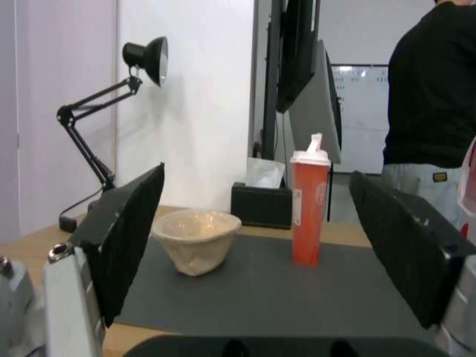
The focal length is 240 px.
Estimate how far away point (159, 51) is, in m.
0.76
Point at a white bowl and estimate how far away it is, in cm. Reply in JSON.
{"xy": [197, 241], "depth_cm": 41.2}
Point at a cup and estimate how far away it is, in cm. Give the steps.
Pixel: (311, 164)
Opposite edges: (293, 199), (325, 198)
Size in the image = sqrt((325 - 293)**2 + (199 - 198)**2) = 32 px
Actual size ~ 6.7 cm
Distance from the camera = focal length * actual size / size in the image = 240 * 6.7 / 32 = 50.2 cm
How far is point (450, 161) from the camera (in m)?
1.00
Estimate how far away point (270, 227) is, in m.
0.76
